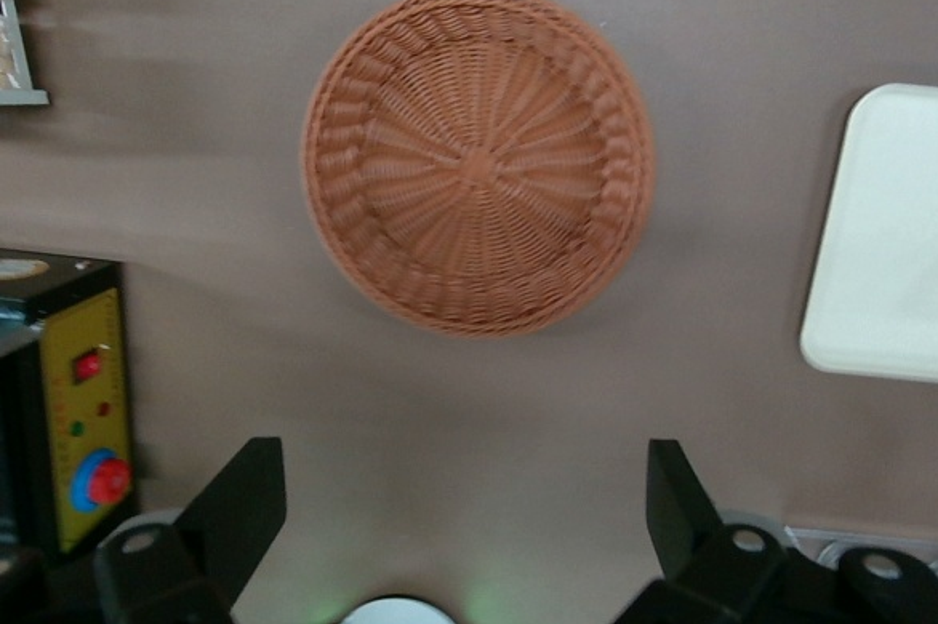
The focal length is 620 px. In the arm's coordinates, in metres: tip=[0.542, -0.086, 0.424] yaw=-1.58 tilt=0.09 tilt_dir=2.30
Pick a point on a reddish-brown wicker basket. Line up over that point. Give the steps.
Reddish-brown wicker basket: pixel (477, 154)
Spot straight below the gripper: (528, 207)
Gap right in the picture ~ -0.045 m
Gap up in the picture ~ 0.048 m
Picture right, in the arm's axes = (cos(yaw), sin(yaw)) = (cos(-1.58), sin(-1.58)) = (-0.009, -1.000)
Picture up, in the arm's axes = (-sin(yaw), cos(yaw)) = (1.000, -0.009)
Move = gap right * picture right + gap up * picture up = -0.045 * (-0.009, -1.000) + 0.048 * (1.000, -0.009) = (0.048, 0.045) m
Goal = tip + move = (0.542, -0.086) + (0.048, 0.045) = (0.590, -0.041) m
Length of the move = sqrt(0.048**2 + 0.045**2) = 0.066 m
Lined up before the move (within 0.02 m)? 0.066 >= 0.02, so no
